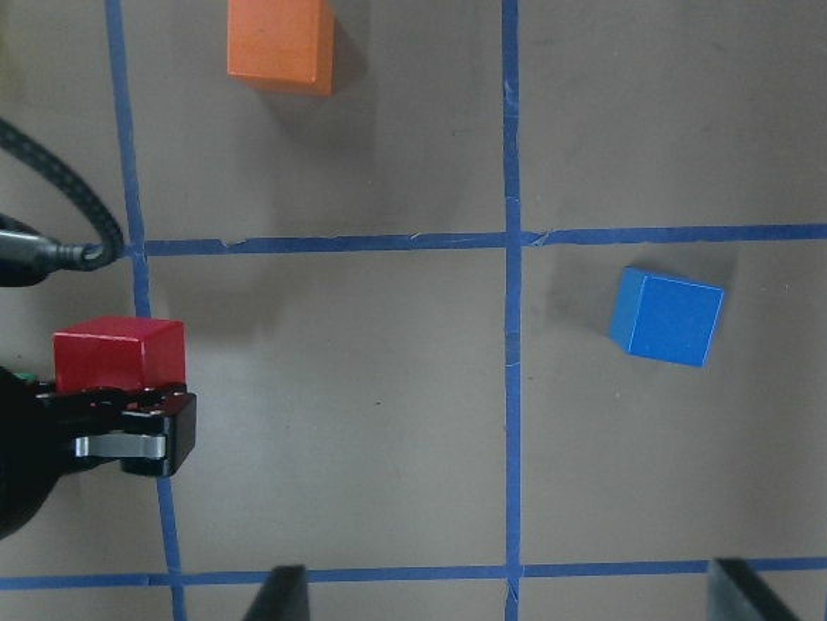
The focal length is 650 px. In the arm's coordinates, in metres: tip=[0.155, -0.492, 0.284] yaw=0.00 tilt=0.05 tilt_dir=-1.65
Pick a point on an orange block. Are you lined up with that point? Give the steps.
Orange block: at (280, 38)
Going straight down, the gripper lands at: (476, 364)
Offset right in the image ≈ -0.106 m
Offset up in the image ≈ 0.195 m
Image right, in the arm's axes = (cos(yaw), sin(yaw)) = (cos(0.00), sin(0.00)) = (1.000, 0.000)
Image up, in the arm's axes = (-sin(yaw), cos(yaw)) = (0.000, 1.000)
Move = offset right × image right + offset up × image up = -0.106 × (1.000, 0.000) + 0.195 × (0.000, 1.000) = (-0.106, 0.195) m
Goal = tip + move = (0.155, -0.492) + (-0.106, 0.195) = (0.049, -0.297) m
Length of the move = √((-0.106)² + 0.195²) = 0.222 m
Lined up (within 0.02 m)? 0.222 ≥ 0.02, so no
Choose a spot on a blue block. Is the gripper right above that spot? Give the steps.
Blue block: at (665, 317)
Going straight down, the gripper lands at: (476, 364)
Offset right in the image ≈ 0.112 m
Offset up in the image ≈ 0.036 m
Image right, in the arm's axes = (cos(yaw), sin(yaw)) = (cos(0.00), sin(0.00)) = (1.000, 0.000)
Image up, in the arm's axes = (-sin(yaw), cos(yaw)) = (0.000, 1.000)
Move = offset right × image right + offset up × image up = 0.112 × (1.000, 0.000) + 0.036 × (0.000, 1.000) = (0.112, 0.036) m
Goal = tip + move = (0.155, -0.492) + (0.112, 0.036) = (0.267, -0.456) m
Length of the move = √(0.112² + 0.036²) = 0.118 m
Lined up (within 0.02 m)? 0.118 ≥ 0.02, so no
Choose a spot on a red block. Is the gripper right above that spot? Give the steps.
Red block: at (120, 352)
Going straight down, the gripper lands at: (476, 364)
Offset right in the image ≈ -0.183 m
Offset up in the image ≈ 0.030 m
Image right, in the arm's axes = (cos(yaw), sin(yaw)) = (cos(0.00), sin(0.00)) = (1.000, 0.000)
Image up, in the arm's axes = (-sin(yaw), cos(yaw)) = (0.000, 1.000)
Move = offset right × image right + offset up × image up = -0.183 × (1.000, 0.000) + 0.030 × (0.000, 1.000) = (-0.183, 0.030) m
Goal = tip + move = (0.155, -0.492) + (-0.183, 0.030) = (-0.028, -0.462) m
Length of the move = √((-0.183)² + 0.030²) = 0.185 m
Lined up (within 0.02 m)? 0.185 ≥ 0.02, so no
